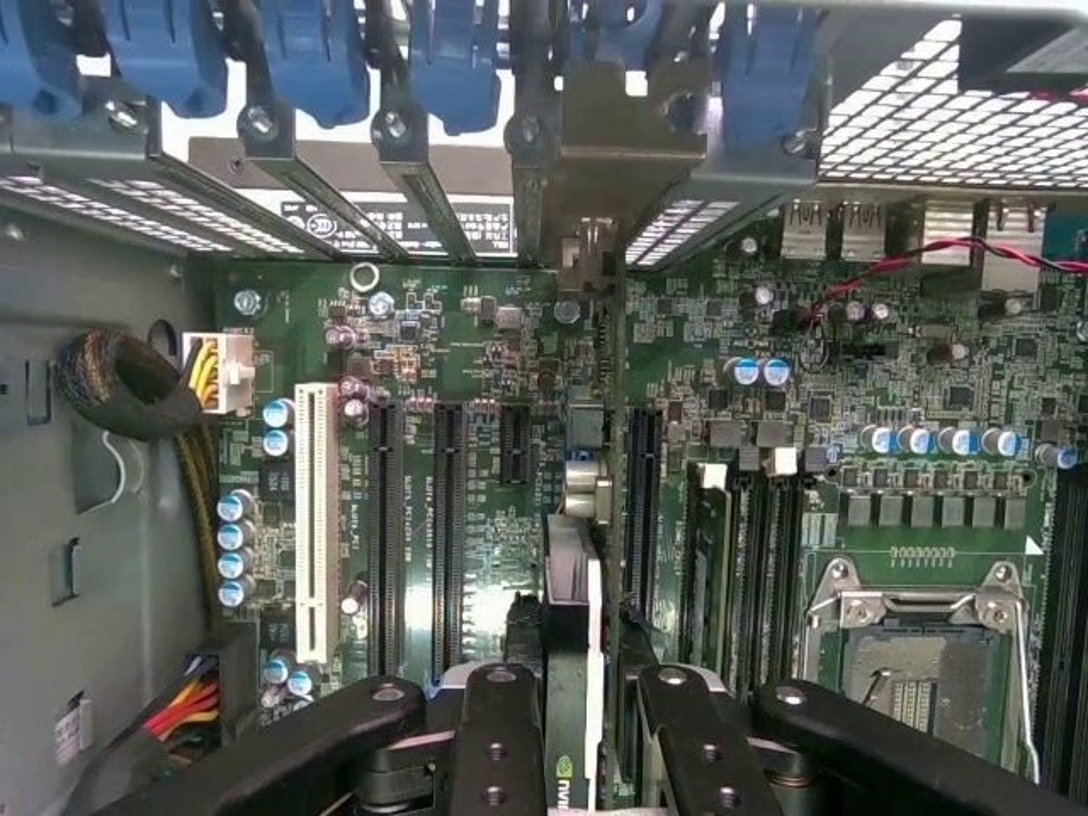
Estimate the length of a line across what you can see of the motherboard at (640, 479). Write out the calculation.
Real size: about 27.4 cm
Endpoints: (222, 448), (1054, 510)
Size in the image = sqrt((1054 - 222)^2 + (510 - 448)^2) = 834 px
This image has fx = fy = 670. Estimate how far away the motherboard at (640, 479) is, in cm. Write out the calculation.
Distance from the camera = focal length * real size / size in the image = 670 * 27.4 / 834 = 22.0 cm
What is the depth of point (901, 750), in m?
0.086
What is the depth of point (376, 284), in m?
0.210
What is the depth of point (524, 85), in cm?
9.9
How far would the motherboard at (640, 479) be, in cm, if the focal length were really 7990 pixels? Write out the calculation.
Distance from the camera = focal length * real size / size in the image = 7990 * 27.4 / 834 = 262.5 cm
